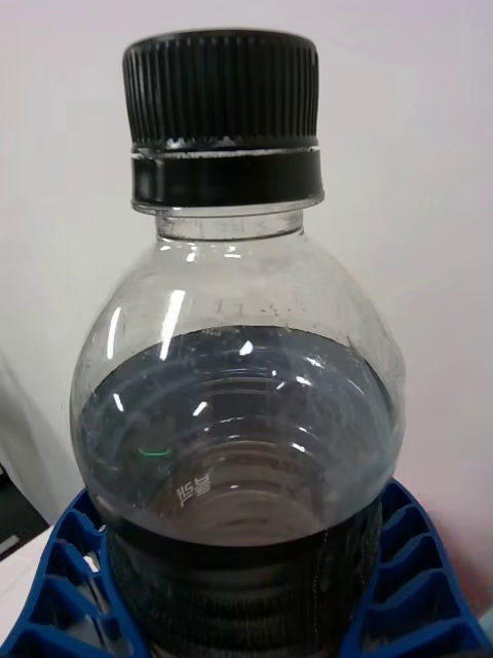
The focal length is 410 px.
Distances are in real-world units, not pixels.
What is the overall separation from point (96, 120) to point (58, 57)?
82 mm

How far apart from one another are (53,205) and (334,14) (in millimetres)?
420

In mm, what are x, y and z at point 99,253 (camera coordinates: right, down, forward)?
(-170, -94, 480)

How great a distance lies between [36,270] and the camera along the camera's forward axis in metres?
0.640

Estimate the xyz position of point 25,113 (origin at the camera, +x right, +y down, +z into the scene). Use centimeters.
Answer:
(-25.8, -26.0, 47.4)

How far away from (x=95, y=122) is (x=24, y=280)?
1.321 ft

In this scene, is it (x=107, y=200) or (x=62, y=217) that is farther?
(x=62, y=217)

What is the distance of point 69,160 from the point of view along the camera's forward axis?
0.445m

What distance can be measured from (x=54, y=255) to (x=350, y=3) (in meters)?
0.490

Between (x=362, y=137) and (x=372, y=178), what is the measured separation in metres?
0.022

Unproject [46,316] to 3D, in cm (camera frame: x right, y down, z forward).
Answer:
(-33.6, -2.7, 69.0)

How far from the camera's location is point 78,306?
1.908 ft

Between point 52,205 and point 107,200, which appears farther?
point 52,205

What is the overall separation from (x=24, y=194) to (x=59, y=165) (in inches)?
5.33

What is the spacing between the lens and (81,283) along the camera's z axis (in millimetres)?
545

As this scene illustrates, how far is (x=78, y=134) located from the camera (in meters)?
0.415

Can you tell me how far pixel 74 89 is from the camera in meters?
0.400

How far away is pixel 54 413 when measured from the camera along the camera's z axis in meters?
0.885

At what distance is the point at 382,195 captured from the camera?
8.72 inches

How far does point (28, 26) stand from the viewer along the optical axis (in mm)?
415
